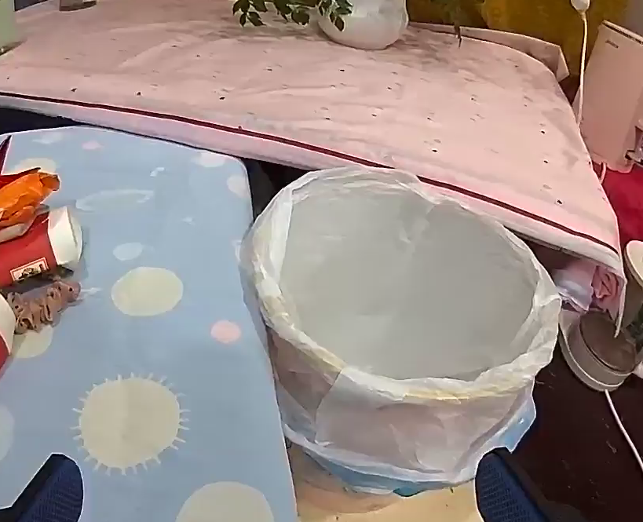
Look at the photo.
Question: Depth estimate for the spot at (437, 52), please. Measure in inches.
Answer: 33.3 in from the camera.

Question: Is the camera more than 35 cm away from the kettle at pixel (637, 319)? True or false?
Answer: true

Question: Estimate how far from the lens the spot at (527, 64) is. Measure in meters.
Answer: It's 0.869 m away.

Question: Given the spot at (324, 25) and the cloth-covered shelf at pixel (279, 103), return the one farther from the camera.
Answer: That would be the spot at (324, 25).

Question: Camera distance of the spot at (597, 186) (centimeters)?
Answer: The spot at (597, 186) sits about 51.1 cm away.

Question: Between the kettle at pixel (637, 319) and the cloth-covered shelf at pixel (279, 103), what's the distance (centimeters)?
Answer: About 58.1 cm.

